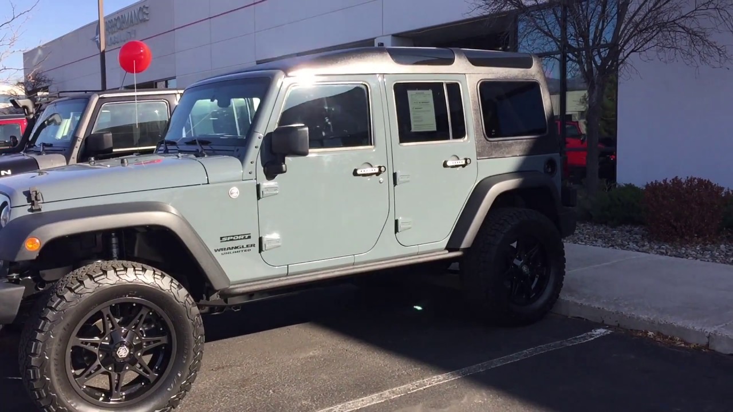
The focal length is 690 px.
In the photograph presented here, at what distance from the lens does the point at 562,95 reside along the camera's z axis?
1302 centimetres

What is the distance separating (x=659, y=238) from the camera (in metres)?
8.55

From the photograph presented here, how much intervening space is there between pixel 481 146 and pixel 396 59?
0.99m

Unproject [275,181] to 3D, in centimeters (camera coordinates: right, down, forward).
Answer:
(-59, -16, 446)

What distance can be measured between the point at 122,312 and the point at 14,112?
39.0ft

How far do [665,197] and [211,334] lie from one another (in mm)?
5766

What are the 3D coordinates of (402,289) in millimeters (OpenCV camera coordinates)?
(376, 861, 7180)

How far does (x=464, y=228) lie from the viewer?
17.5 ft

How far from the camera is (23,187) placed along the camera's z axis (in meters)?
3.96

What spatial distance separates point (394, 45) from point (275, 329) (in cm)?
1176

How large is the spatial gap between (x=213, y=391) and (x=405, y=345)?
1.53 m

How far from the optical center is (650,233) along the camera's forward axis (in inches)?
342

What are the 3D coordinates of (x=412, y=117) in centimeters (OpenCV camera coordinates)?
(34, -66, 516)

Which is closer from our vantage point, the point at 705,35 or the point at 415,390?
the point at 415,390

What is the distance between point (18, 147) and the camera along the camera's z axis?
26.8 feet

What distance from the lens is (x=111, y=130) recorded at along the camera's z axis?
293 inches

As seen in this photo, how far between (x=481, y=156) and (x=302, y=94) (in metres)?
1.62

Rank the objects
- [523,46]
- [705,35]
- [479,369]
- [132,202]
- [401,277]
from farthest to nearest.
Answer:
1. [523,46]
2. [705,35]
3. [401,277]
4. [479,369]
5. [132,202]

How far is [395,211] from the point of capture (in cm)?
500

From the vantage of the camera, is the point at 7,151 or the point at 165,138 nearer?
the point at 165,138

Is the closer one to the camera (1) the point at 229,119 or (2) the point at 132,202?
(2) the point at 132,202

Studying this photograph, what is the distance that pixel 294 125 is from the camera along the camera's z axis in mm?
4367

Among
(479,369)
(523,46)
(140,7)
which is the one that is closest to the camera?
(479,369)
